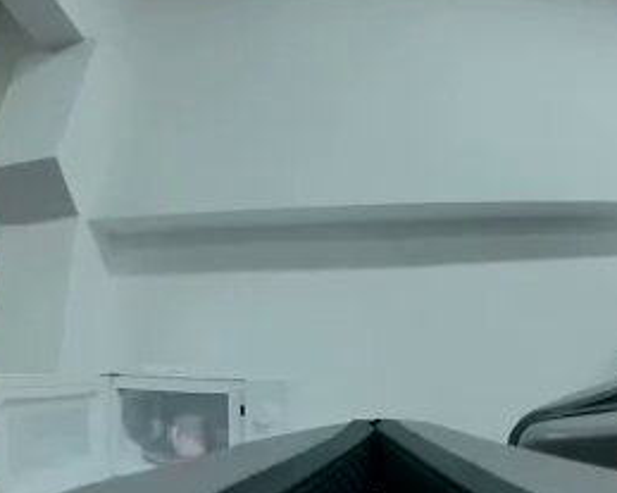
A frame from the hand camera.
Is the gap between the camera and the spot at pixel [565, 136] smaller than 200 centimetres?
Options: No | Yes
Yes
Say which is nearer to the lens: the spot at pixel [279, 363] or the spot at pixel [239, 394].
Options: the spot at pixel [279, 363] | the spot at pixel [239, 394]
the spot at pixel [239, 394]
What's the z-distance of the spot at pixel [110, 172] from the camera?
Options: 171 centimetres | 61 centimetres | 122 centimetres | 86 centimetres
122 centimetres
